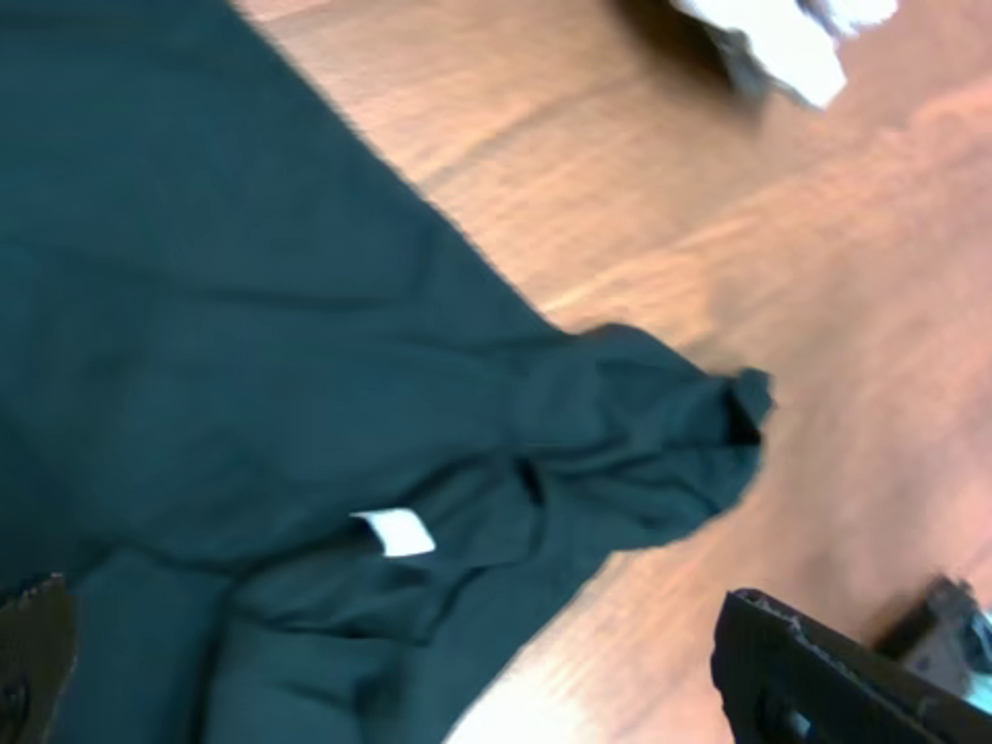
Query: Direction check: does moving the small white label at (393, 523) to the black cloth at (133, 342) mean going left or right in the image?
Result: Left
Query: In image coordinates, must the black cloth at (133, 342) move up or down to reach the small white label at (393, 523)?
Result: Down
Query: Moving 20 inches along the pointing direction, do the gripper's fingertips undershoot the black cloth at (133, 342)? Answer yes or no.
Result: No
